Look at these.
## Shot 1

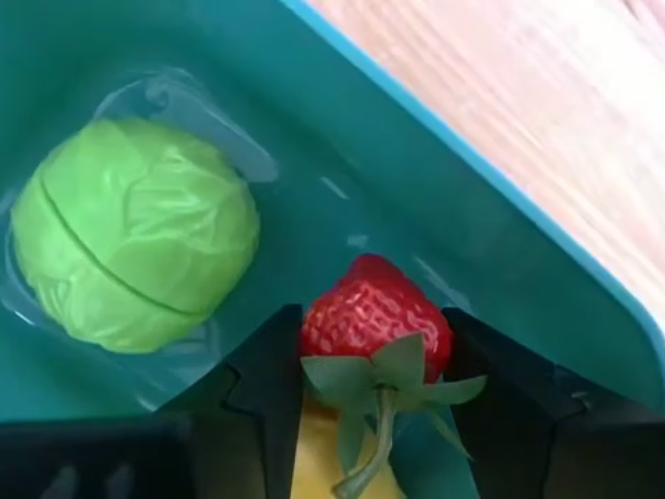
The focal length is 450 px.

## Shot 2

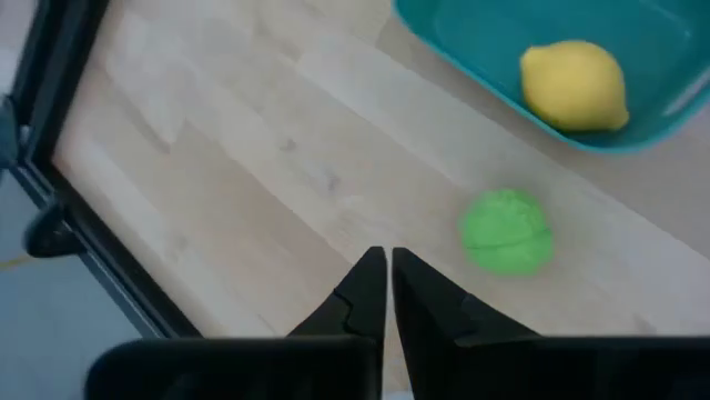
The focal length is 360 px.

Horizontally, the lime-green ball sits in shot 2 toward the right.
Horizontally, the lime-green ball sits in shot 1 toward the left.
